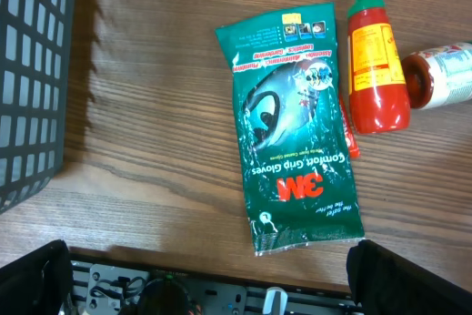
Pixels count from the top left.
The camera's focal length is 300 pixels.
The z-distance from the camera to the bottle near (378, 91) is 12.6 inches.
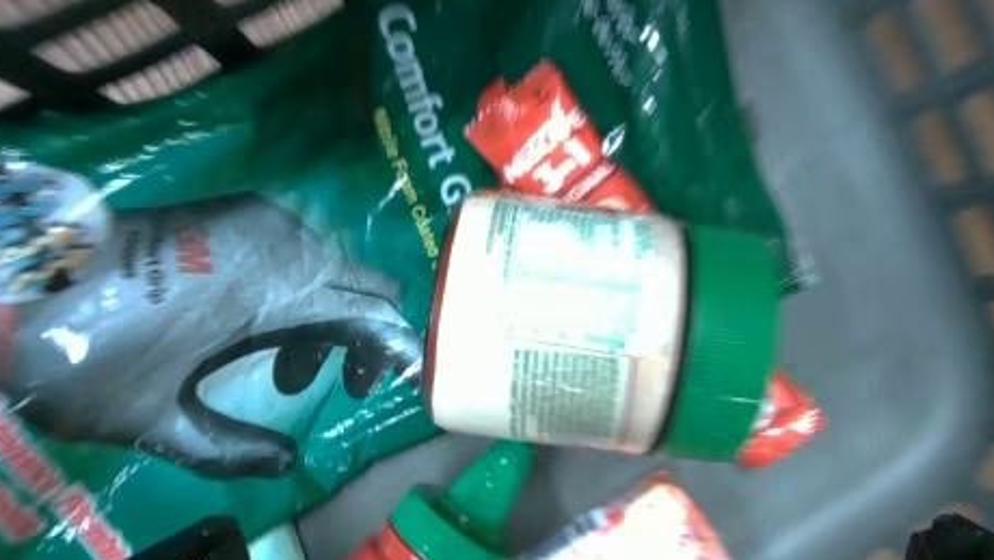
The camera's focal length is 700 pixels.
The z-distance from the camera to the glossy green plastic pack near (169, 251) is 6.7 inches.
